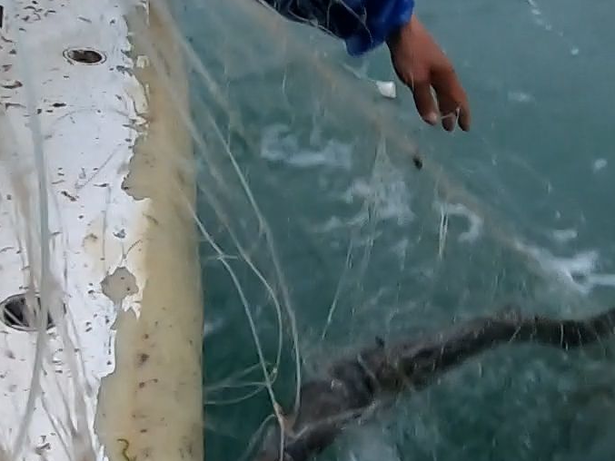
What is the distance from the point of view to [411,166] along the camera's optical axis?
2303mm

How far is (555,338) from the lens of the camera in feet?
9.68

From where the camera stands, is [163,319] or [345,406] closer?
[163,319]

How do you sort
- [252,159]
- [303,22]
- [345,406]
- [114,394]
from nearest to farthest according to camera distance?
[114,394] < [303,22] < [345,406] < [252,159]

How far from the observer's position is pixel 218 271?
2.47m

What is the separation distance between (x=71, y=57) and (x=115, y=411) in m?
0.75

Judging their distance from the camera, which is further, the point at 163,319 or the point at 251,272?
the point at 251,272

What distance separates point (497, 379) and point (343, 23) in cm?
145

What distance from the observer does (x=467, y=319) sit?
113 inches

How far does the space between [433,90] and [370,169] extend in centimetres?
157

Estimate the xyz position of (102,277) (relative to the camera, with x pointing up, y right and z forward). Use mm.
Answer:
(-55, -252, 1259)

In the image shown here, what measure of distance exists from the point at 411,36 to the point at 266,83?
0.40 metres

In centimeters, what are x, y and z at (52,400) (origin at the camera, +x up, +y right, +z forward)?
(-17, -26, 106)

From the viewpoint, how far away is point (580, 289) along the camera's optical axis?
3.46 m

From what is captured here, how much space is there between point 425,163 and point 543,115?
3129 millimetres

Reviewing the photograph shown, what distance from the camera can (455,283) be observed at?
3159mm

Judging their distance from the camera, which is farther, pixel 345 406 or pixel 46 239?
pixel 345 406

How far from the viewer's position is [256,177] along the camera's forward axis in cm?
358

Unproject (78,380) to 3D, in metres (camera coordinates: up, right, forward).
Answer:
(-0.12, -0.19, 0.85)

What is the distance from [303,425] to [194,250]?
3.67 ft

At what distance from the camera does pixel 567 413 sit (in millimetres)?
2803

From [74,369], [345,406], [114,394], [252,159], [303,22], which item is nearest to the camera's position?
[74,369]

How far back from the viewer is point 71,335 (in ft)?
3.54
